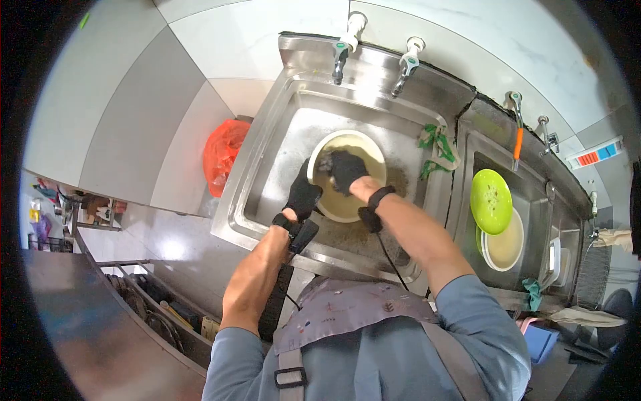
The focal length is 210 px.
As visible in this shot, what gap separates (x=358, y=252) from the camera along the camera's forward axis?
59.3 cm

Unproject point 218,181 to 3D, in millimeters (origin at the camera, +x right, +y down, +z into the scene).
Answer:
(-541, -122, 851)

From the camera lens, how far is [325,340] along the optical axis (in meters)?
0.22

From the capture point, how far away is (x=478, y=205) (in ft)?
1.81

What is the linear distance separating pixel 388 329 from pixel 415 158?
55.4 centimetres

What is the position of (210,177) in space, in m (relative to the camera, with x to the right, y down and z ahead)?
(-0.604, -0.145, 0.868)

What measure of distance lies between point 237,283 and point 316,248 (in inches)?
8.64

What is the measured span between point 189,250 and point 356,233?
1615mm

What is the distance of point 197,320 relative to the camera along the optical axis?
1.12 m

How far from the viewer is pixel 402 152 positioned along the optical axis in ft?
2.09

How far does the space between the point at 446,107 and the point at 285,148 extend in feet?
1.81

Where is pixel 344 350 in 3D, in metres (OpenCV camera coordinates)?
(0.013, 0.174, 0.207)

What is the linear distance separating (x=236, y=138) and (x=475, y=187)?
1007mm

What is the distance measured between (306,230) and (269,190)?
0.27 m

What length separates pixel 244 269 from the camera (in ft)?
1.14

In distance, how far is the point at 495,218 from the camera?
549mm

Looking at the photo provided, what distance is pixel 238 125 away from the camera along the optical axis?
3.123 feet

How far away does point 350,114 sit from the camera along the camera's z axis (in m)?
0.64
